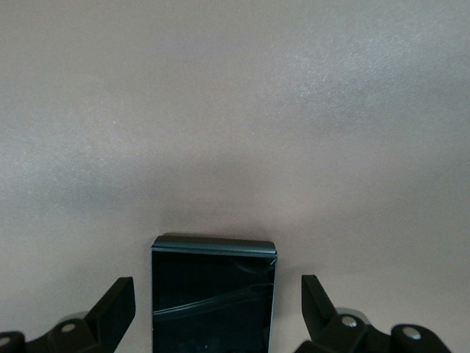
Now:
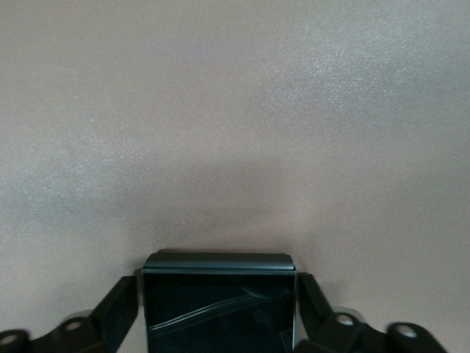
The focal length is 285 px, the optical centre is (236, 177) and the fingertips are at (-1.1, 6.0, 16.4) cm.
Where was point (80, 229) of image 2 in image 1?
[98, 213]
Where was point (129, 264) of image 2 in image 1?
[139, 244]
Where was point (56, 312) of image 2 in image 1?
[74, 282]
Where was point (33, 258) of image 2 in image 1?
[57, 235]
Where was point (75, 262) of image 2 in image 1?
[92, 240]
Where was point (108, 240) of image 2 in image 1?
[121, 223]
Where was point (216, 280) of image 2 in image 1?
[212, 259]
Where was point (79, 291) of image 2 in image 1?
[95, 265]
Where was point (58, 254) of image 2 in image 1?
[78, 232]
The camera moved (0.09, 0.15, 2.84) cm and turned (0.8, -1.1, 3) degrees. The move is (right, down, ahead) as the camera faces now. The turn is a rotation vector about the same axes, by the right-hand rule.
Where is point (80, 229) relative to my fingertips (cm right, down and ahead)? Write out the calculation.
Match in image 1: (98, 213)
Lens distortion: small
With the camera's turn undone = (98, 213) rotated by (-0.8, 1.1, -3) degrees = (107, 224)
Parallax in x = 107 - 80 = 27 px
Pixels from centre = 107 - 236 = -129 px
Depth = (focal length * move right - pixels from centre * move ahead) / parallax = (285 * 0.09 - (-129) * 2.84) / 27 = (25.65 - (-366.36)) / 27 = 392.01 / 27 = 14.5 cm
Right of the camera = (x - centre x) * depth / focal length = (80 - 236) * 14.5 / 285 = -7.9 cm
Down from the camera = (y - centre y) * depth / focal length = (229 - 177) * 14.5 / 285 = 2.6 cm
Offset = (right, down, depth) - fingertips = (-7.9, 2.6, 14.5) - (-1.1, 6.0, 16.4) = (-6.8, -3.4, -1.9) cm
Between the fingers? no
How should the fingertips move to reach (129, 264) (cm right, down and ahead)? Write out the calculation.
Match in image 1: (139, 244)
Lens distortion: small
With the camera's turn undone = (139, 244) rotated by (-0.8, 1.1, -3) degrees = (148, 253)
Parallax in x = 148 - 129 = 19 px
Pixels from centre = 148 - 236 = -88 px
Depth = (focal length * move right - pixels from centre * move ahead) / parallax = (285 * 0.09 - (-88) * 2.84) / 19 = (25.65 - (-249.92)) / 19 = 275.57 / 19 = 14.5 cm
Right of the camera = (x - centre x) * depth / focal length = (129 - 236) * 14.5 / 285 = -5.4 cm
Down from the camera = (y - centre y) * depth / focal length = (264 - 177) * 14.5 / 285 = 4.4 cm
Offset = (right, down, depth) - fingertips = (-5.4, 4.4, 14.5) - (-1.1, 6.0, 16.4) = (-4.3, -1.6, -1.9) cm
Between the fingers? maybe
